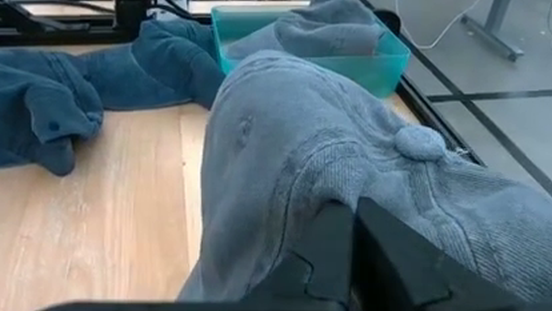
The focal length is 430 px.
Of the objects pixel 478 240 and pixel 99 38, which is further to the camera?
pixel 99 38

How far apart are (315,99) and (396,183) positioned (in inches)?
1.48

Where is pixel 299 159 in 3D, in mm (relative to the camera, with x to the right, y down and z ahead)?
(6, 1, 113)

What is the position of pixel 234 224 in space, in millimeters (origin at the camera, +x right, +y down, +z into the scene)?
(-12, 20, 125)

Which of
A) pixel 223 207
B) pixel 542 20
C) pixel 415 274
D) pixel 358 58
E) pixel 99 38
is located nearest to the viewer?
pixel 415 274

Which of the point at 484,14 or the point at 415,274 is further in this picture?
the point at 484,14

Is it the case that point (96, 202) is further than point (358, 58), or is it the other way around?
point (358, 58)

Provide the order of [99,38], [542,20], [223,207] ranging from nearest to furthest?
1. [223,207]
2. [99,38]
3. [542,20]

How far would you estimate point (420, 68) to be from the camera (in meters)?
2.555

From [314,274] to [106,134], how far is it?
48.0cm

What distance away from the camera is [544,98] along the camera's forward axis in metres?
2.349

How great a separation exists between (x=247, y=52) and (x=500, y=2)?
9.254ft

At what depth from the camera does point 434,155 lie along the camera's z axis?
12.7cm

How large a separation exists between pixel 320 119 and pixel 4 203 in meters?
0.395

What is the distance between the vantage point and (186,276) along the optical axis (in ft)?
1.177

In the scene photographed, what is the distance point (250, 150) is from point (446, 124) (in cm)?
44.9

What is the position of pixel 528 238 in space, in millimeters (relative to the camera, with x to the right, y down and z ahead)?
(63, 21, 103)

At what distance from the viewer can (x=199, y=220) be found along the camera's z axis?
1.337 ft

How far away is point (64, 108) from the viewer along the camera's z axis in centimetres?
42.6

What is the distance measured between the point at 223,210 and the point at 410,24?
10.674ft

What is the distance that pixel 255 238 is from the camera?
11.8cm

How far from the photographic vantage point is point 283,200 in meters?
0.112

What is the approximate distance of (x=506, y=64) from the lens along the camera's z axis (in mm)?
2654
